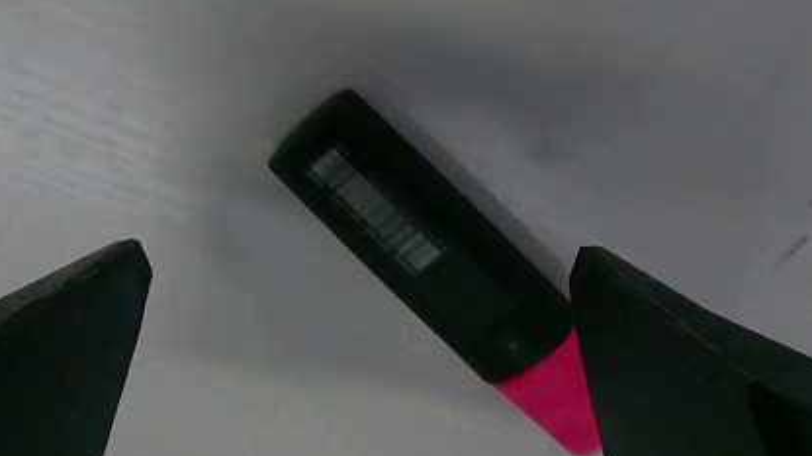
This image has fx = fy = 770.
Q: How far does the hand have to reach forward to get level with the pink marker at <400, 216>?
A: roughly 1.0 centimetres
